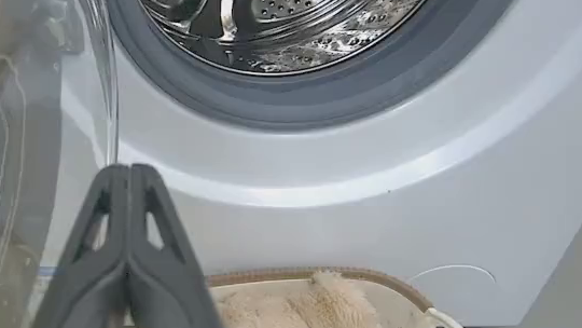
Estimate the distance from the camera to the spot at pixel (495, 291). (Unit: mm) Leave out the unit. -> 686
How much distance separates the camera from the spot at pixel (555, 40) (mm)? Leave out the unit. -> 505
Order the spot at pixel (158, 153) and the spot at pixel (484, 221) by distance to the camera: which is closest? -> spot at pixel (158, 153)
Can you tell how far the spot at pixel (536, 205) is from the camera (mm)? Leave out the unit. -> 604
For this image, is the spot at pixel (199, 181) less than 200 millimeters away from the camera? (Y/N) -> N
